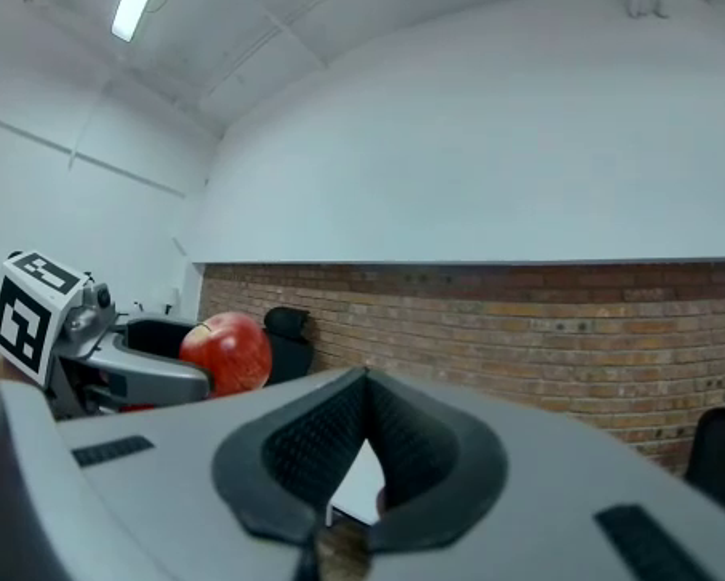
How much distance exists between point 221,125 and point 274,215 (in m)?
1.937

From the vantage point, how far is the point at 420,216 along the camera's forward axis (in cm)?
93.6

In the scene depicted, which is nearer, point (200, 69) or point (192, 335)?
point (192, 335)

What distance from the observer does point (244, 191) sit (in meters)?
1.746

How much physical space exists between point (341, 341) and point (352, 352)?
0.088 metres

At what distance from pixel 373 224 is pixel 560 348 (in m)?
0.912

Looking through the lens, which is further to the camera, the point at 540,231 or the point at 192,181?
the point at 192,181

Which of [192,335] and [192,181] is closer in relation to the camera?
[192,335]

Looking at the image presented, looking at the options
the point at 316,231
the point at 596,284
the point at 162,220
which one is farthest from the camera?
the point at 162,220

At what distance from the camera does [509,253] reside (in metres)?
0.743

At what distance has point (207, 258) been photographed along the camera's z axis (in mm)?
1968

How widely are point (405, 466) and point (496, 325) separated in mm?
937

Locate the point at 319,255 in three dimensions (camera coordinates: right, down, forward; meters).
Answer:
(-0.225, -0.179, 1.237)

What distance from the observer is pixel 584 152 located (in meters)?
0.588

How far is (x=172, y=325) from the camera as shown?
0.221 m

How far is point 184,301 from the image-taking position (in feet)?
7.179

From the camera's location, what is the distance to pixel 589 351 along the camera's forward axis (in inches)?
26.44

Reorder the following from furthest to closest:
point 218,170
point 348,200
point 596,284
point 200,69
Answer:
point 218,170
point 200,69
point 348,200
point 596,284

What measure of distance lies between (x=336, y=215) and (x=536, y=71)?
1.208m

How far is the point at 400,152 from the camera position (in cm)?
100.7

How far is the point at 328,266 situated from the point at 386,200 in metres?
0.518

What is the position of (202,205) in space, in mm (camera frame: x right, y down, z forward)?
(-1727, -853, 2241)

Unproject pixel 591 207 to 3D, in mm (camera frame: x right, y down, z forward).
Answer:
(775, -257, 588)
